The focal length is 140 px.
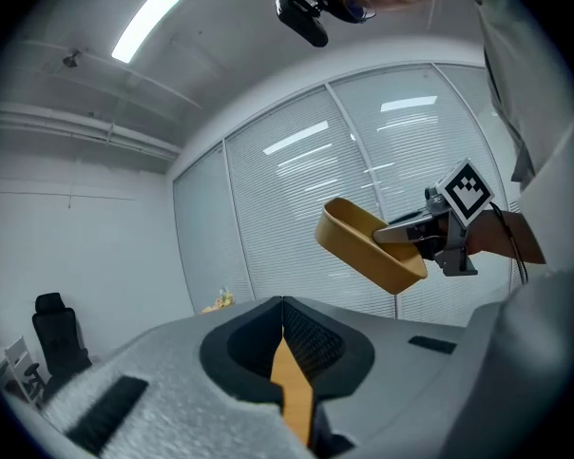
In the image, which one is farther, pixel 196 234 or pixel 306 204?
pixel 196 234

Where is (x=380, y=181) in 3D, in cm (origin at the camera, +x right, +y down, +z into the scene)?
(60.4, -30.3, 81.0)

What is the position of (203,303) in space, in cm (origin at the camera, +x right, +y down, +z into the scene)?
(-102.5, 93.1, 151.3)

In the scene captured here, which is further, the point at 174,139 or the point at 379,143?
the point at 174,139

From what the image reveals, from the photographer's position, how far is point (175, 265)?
162.3cm

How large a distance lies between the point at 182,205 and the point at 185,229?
0.32 meters

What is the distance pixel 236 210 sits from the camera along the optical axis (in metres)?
1.24

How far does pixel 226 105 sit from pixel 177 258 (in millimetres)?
2101

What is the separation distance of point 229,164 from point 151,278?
1.66 meters

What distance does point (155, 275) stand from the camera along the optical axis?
1354 millimetres

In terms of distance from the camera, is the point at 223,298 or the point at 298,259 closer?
the point at 223,298

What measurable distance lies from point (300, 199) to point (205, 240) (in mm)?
1117

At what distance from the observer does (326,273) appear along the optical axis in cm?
96.7

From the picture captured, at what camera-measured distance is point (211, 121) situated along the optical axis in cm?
137.9

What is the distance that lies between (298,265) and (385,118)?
125.9 cm

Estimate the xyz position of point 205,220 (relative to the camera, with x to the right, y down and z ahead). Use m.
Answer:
(-0.877, -0.091, 1.416)

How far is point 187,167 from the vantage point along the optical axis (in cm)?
152.6

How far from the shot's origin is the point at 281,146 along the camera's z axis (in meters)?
1.06

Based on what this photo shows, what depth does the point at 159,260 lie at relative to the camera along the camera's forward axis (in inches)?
57.04

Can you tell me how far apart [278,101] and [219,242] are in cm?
146.4

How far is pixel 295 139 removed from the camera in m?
1.02

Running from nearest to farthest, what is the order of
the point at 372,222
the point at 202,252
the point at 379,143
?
1. the point at 372,222
2. the point at 379,143
3. the point at 202,252

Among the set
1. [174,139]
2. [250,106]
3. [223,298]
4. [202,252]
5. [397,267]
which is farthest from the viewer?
[174,139]
